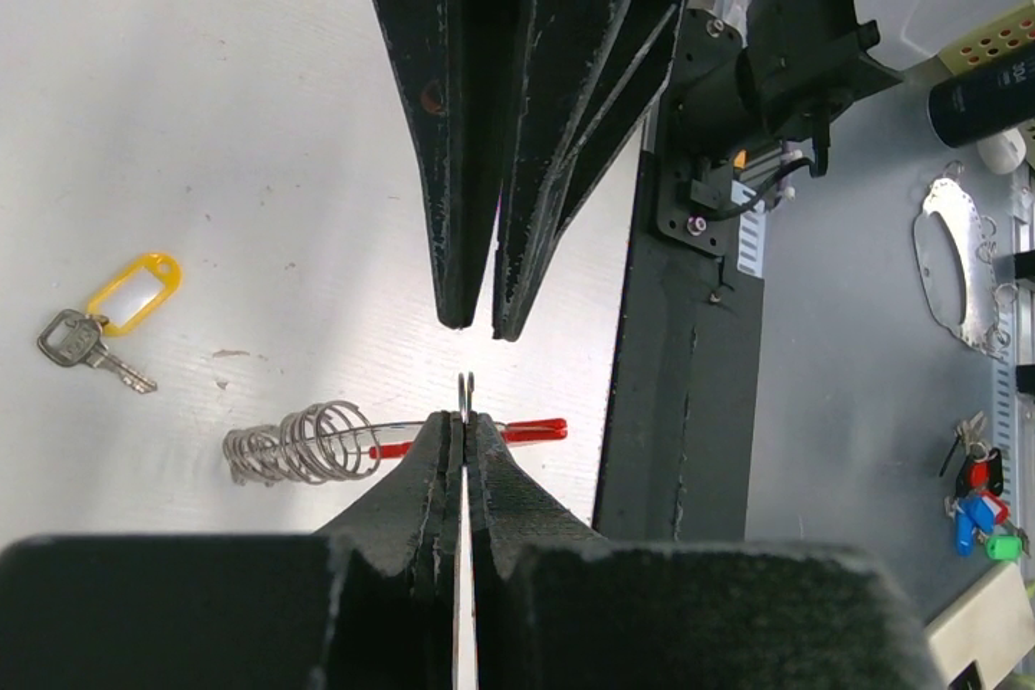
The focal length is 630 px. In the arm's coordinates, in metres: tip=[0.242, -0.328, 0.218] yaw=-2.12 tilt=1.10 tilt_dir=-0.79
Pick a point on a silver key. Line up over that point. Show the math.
Silver key: at (76, 348)
Going straight down, the gripper lands at: (308, 443)
Gap right in the picture: about -0.108 m
Gap up in the picture: about 0.041 m
Picture right, in the arm's axes = (cos(yaw), sin(yaw)) = (cos(-2.12), sin(-2.12)) = (-0.522, -0.853)
Picture up, in the arm's axes = (-sin(yaw), cos(yaw)) = (0.853, -0.522)
Move = gap right * picture right + gap up * picture up = -0.108 * (-0.522, -0.853) + 0.041 * (0.853, -0.522) = (0.091, 0.071) m
Target = tip + move = (0.242, -0.328) + (0.091, 0.071) = (0.333, -0.257) m
Distance to move = sqrt(0.091^2 + 0.071^2) = 0.115 m
Lined up before the move (within 0.02 m)? 0.115 >= 0.02, so no
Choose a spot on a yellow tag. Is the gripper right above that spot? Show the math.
Yellow tag: at (144, 283)
Going straight down, the gripper lands at: (308, 443)
Gap right in the picture: about -0.083 m
Gap up in the picture: about 0.075 m
Picture right, in the arm's axes = (cos(yaw), sin(yaw)) = (cos(-2.12), sin(-2.12)) = (-0.522, -0.853)
Picture up, in the arm's axes = (-sin(yaw), cos(yaw)) = (0.853, -0.522)
Move = gap right * picture right + gap up * picture up = -0.083 * (-0.522, -0.853) + 0.075 * (0.853, -0.522) = (0.107, 0.032) m
Target = tip + move = (0.242, -0.328) + (0.107, 0.032) = (0.349, -0.296) m
Distance to move = sqrt(0.107^2 + 0.032^2) = 0.112 m
Lined up (within 0.02 m)? 0.112 >= 0.02, so no
